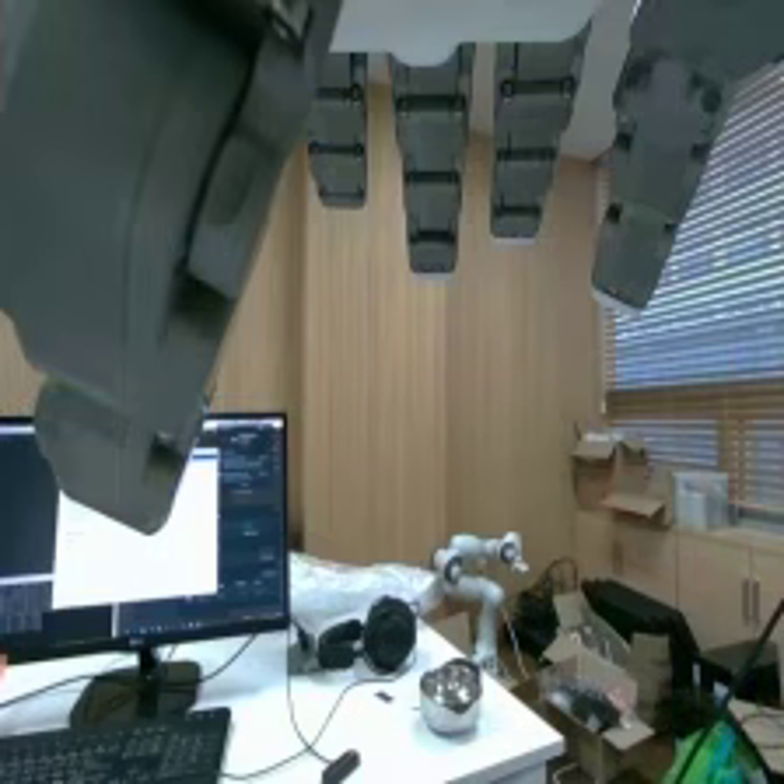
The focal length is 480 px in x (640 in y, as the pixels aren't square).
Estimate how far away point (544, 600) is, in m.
2.987
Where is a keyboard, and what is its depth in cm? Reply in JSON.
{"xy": [183, 750], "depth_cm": 72.1}
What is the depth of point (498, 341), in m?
3.223
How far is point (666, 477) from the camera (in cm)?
285.2
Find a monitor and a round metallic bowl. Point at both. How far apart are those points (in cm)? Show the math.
Monitor: at (75, 582), depth ≈ 85.4 cm
Round metallic bowl: at (449, 694), depth ≈ 80.5 cm
Offset across the image ≈ 67.9 cm
Depth offset = 85.4 − 80.5 = 4.9 cm
Distance = √(offset across the image² + depth offset²) = √(67.9² + 4.9²) = 68.1 cm
